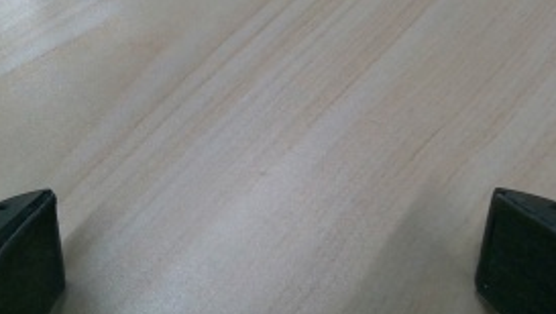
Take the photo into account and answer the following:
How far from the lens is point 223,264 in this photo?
10.3 cm

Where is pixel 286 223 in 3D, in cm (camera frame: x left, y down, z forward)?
(-0.2, 1.6, 10.9)

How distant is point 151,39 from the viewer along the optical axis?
131 mm

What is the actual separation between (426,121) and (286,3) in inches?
2.23

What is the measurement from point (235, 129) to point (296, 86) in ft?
0.073

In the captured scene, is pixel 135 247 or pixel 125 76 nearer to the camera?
pixel 135 247

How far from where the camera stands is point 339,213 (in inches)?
4.40

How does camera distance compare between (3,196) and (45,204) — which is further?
(3,196)

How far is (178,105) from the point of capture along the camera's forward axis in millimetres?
121

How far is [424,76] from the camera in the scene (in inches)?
5.27

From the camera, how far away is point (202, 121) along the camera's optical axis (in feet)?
0.392

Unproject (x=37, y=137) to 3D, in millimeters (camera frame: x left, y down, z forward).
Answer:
(64, -5, 112)

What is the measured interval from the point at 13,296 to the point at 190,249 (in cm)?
4.4

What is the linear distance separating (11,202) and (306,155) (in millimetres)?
71

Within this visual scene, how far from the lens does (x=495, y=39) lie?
0.467 feet

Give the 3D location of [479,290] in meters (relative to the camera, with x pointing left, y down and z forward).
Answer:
(-0.046, 0.031, 0.105)

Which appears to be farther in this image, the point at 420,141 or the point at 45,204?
the point at 420,141

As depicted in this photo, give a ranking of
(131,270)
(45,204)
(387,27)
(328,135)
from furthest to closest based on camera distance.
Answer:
1. (387,27)
2. (328,135)
3. (131,270)
4. (45,204)

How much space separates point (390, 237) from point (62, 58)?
10.4cm

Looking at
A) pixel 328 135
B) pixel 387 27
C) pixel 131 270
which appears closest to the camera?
pixel 131 270

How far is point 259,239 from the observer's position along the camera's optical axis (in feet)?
0.349

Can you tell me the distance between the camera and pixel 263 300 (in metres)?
0.100
